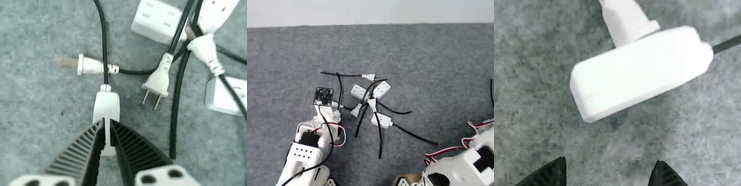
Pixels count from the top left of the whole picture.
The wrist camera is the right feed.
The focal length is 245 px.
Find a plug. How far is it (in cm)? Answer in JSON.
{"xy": [624, 18], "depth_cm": 9.5}
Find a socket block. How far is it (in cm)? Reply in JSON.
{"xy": [641, 72], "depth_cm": 8.6}
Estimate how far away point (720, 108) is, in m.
0.125
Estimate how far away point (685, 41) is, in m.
0.087
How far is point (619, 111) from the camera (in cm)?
12.4
